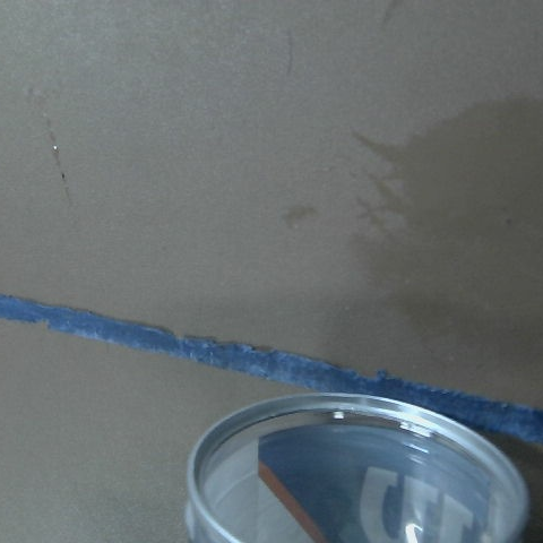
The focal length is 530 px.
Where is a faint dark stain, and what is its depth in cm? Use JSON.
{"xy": [492, 260], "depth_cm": 13.9}
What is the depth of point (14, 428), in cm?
21.4
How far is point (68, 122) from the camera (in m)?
0.176
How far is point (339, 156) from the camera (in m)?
0.148
